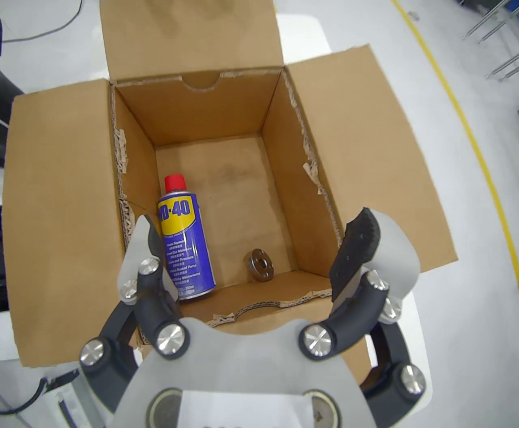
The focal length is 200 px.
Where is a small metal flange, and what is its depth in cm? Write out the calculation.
Position in the image: (260, 265)
Edge pixels: (248, 269), (272, 261)
Size in the image = sqrt((272 - 248)**2 + (269 - 261)**2) = 25 px
Actual size ~ 4.3 cm
Distance from the camera = focal length * actual size / size in the image = 200 * 4.3 / 25 = 34.4 cm
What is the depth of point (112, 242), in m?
0.184
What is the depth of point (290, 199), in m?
0.336
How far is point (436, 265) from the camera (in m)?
0.205
